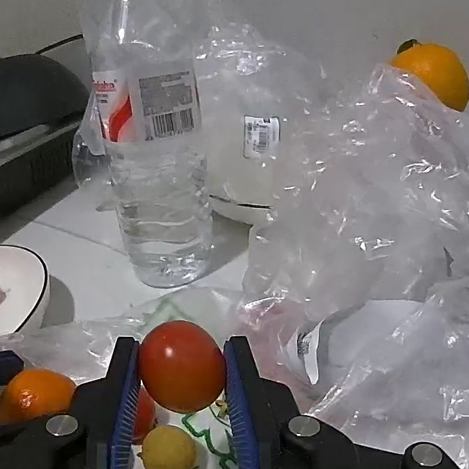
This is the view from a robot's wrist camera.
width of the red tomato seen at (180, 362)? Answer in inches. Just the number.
0.9

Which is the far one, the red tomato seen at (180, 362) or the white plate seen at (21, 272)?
white plate

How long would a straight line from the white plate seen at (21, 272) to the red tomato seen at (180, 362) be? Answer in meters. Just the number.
0.230

